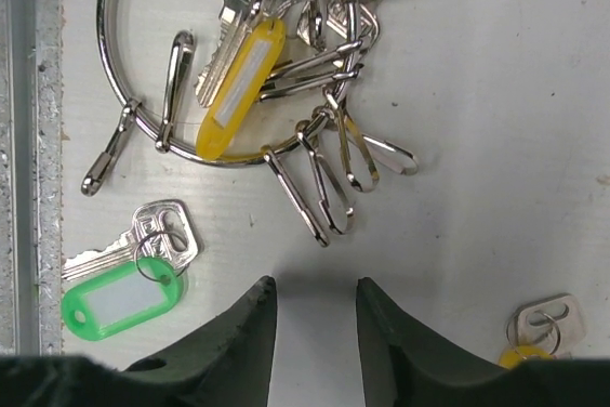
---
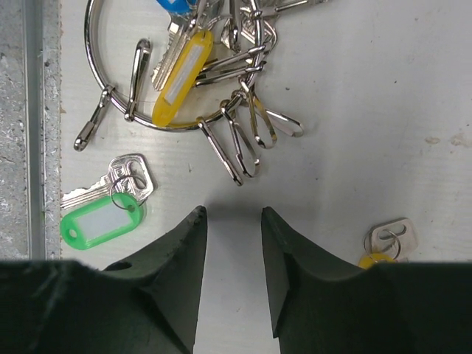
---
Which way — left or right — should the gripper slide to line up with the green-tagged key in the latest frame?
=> left
